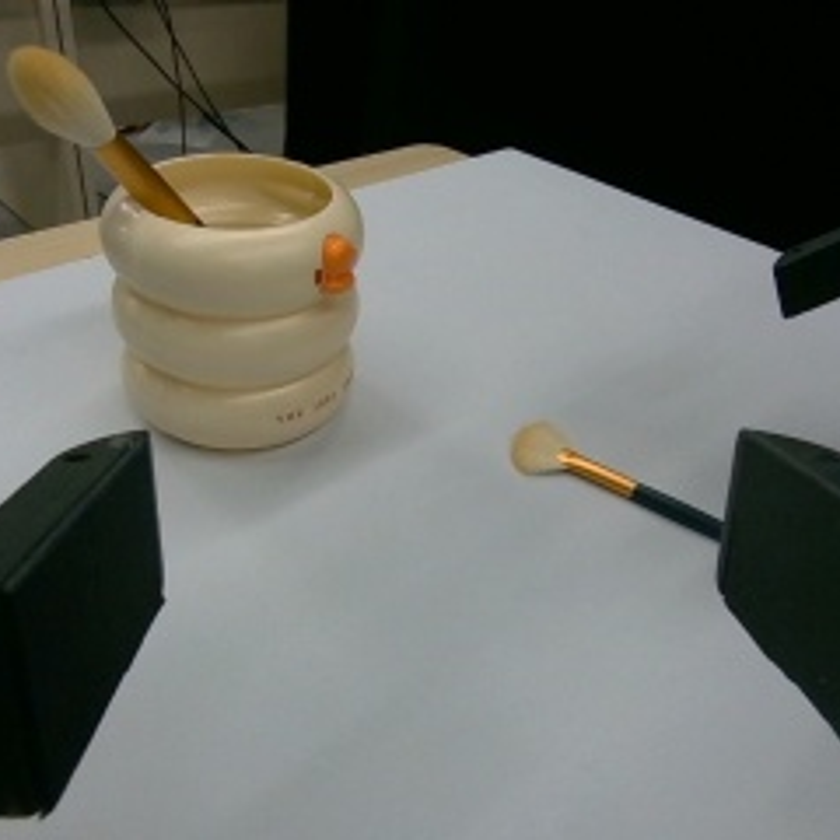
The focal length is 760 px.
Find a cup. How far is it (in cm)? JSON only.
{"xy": [236, 285], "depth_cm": 27.0}
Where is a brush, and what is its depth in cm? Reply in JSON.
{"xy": [57, 96], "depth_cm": 23.9}
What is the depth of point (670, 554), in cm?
29.9
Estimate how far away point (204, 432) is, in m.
0.312
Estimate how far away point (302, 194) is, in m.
0.329
